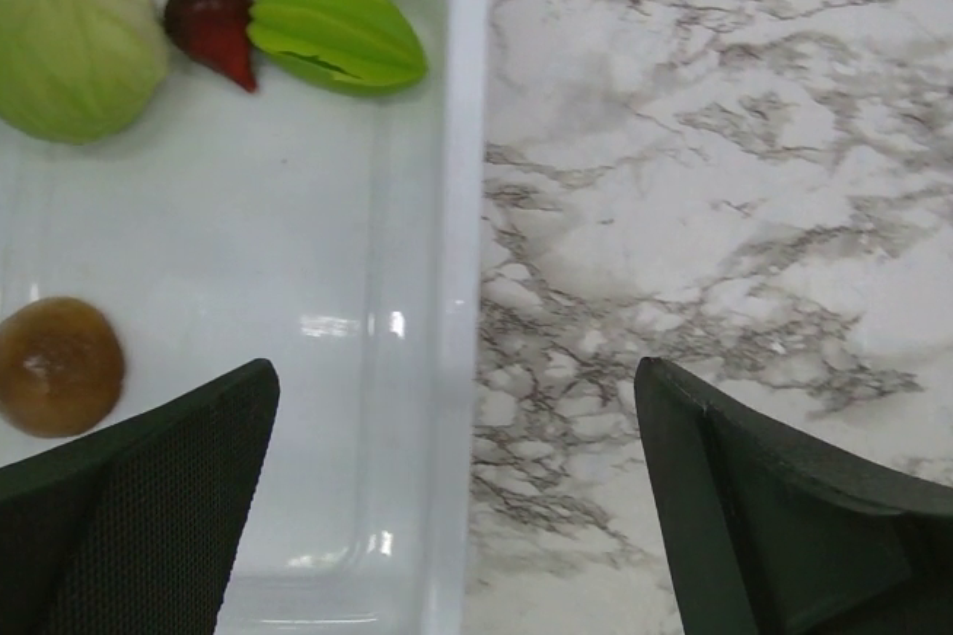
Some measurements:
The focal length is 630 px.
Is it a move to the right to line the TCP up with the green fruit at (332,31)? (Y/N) N
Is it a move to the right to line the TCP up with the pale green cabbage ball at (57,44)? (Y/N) N
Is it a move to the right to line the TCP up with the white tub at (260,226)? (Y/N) N
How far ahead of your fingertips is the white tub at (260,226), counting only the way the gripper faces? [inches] About 7.4 inches, forward only.
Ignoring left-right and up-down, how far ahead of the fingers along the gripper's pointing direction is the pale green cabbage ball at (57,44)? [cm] 20.2 centimetres more.
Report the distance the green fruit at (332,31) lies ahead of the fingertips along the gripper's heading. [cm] 24.1 centimetres from the fingertips.
